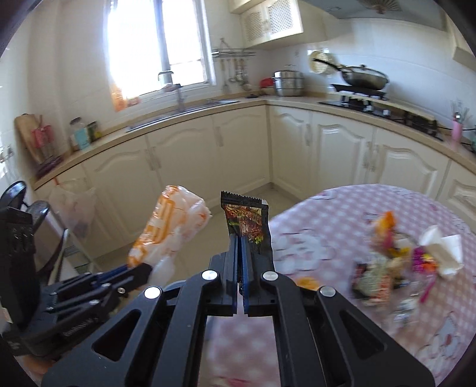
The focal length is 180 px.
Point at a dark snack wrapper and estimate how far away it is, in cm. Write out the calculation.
Position in the image: (245, 212)
Edge pixels: (228, 226), (268, 223)
Apparent size = √((268 − 228)² + (226 − 223)²) = 40 px
Real size ≈ 3.1 cm
Distance = focal length × real size ÷ apparent size = 180 × 3.1 ÷ 40 = 13.9 cm
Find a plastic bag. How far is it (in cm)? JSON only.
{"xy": [181, 214], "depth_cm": 17.9}
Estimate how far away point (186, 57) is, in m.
1.380
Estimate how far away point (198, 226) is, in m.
0.194
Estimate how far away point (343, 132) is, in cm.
80.9
